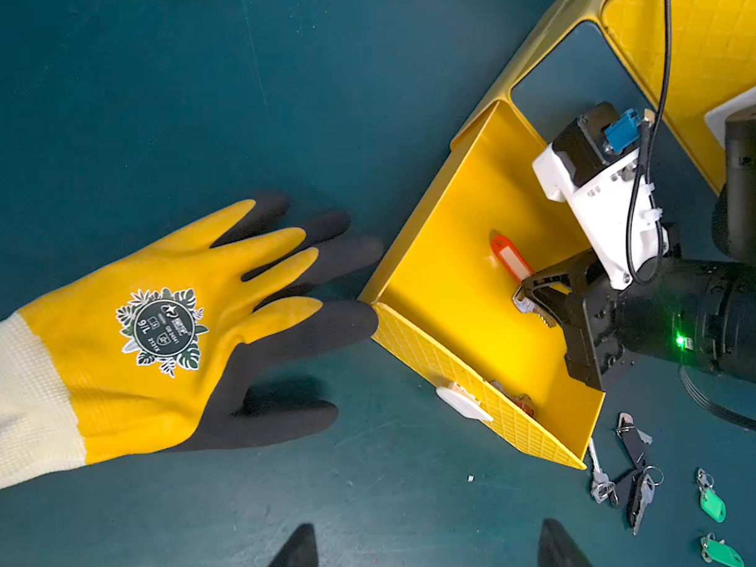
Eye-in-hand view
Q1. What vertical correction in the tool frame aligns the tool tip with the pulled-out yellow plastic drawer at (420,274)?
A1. down: 4.7 centimeters

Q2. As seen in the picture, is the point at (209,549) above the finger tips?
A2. no

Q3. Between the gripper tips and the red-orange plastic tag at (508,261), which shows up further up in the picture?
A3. the red-orange plastic tag at (508,261)

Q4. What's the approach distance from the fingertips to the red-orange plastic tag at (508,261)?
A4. approximately 24.4 centimeters

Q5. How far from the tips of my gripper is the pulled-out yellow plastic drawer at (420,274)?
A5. approximately 22.2 centimeters

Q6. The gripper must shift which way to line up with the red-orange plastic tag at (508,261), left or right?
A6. right

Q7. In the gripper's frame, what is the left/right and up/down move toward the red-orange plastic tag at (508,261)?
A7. right: 6.4 centimeters, then down: 4.9 centimeters

